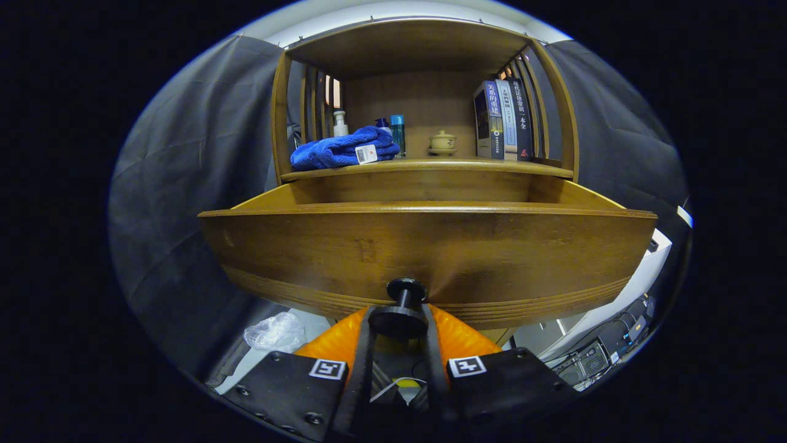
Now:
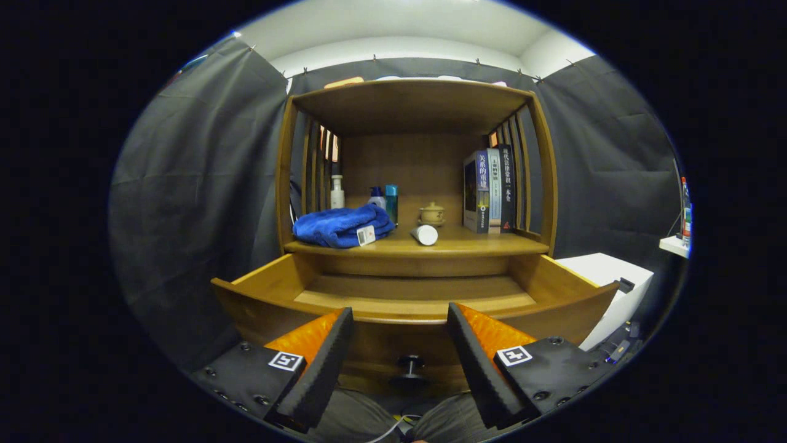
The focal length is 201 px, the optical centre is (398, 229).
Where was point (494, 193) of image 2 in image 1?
[508, 119]
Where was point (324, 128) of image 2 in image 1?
[323, 73]
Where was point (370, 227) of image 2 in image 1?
[371, 146]
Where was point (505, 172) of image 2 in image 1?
[518, 101]
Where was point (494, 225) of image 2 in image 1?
[510, 151]
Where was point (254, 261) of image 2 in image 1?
hidden
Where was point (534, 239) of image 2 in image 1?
[555, 165]
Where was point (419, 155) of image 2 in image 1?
[426, 89]
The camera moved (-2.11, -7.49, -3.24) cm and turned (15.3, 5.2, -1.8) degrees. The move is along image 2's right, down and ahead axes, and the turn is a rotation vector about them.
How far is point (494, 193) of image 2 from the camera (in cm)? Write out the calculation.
In image 1: (508, 119)
Lens distortion: too large to triangulate
Depth by eye ≈ 48.4 cm
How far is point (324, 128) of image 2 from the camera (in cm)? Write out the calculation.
In image 1: (323, 73)
Lens distortion: too large to triangulate
Depth by eye ≈ 52.8 cm
